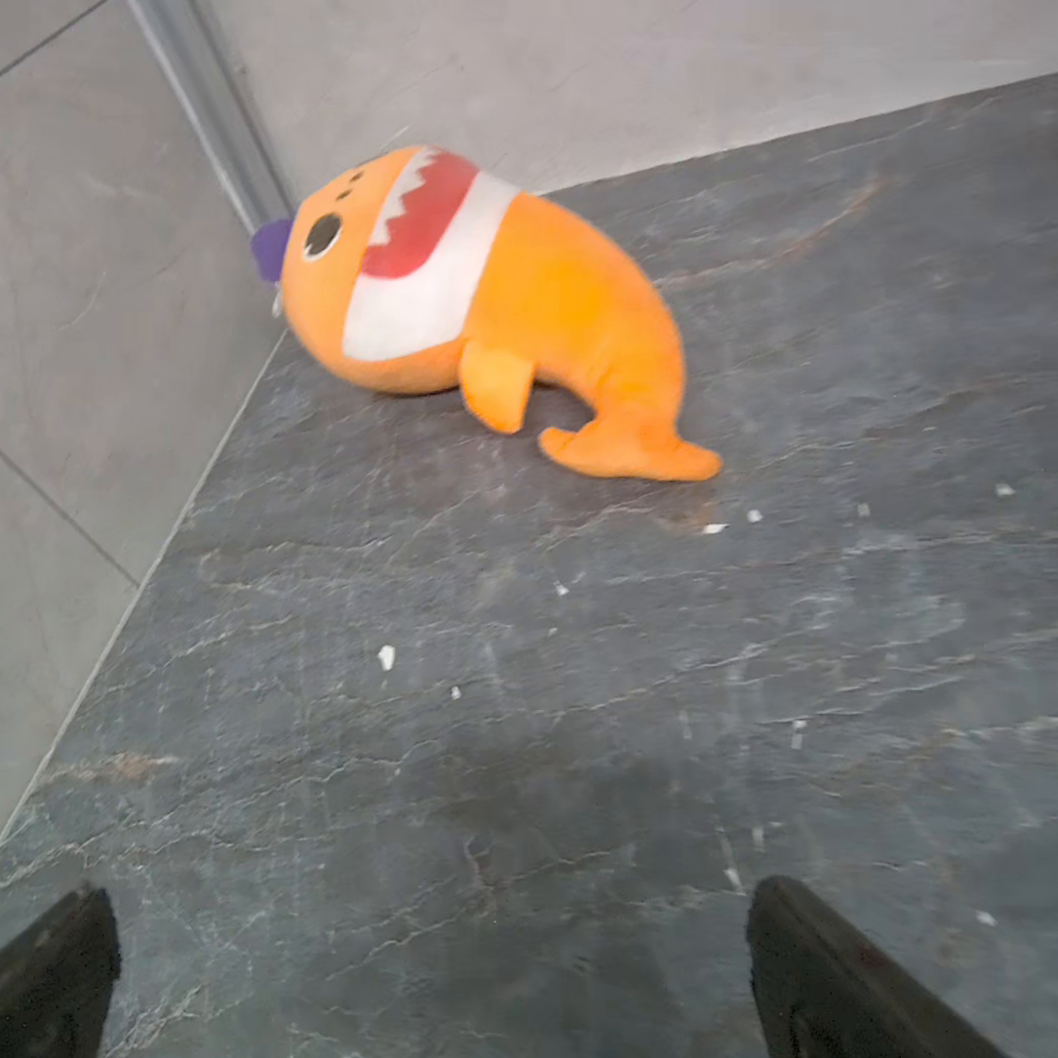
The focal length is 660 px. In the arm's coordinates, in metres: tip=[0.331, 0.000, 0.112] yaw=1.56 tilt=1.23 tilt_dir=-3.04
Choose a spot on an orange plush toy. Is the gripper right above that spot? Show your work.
Orange plush toy: at (444, 282)
Spot straight below the gripper: (559, 1047)
Error right in the image ≈ -0.004 m
Error up in the image ≈ 0.245 m
Image right, in the arm's axes = (cos(yaw), sin(yaw)) = (cos(1.56), sin(1.56)) = (0.011, 1.000)
Image up, in the arm's axes = (-sin(yaw), cos(yaw)) = (-1.000, 0.011)
Move = error right × image right + error up × image up = -0.004 × (0.011, 1.000) + 0.245 × (-1.000, 0.011) = (-0.245, -0.001) m
Goal = tip + move = (0.331, 0.000) + (-0.245, -0.001) = (0.086, -0.001) m
Length of the move = √((-0.245)² + (-0.001)²) = 0.245 m
Lined up (within 0.02 m)? 0.245 ≥ 0.02, so no
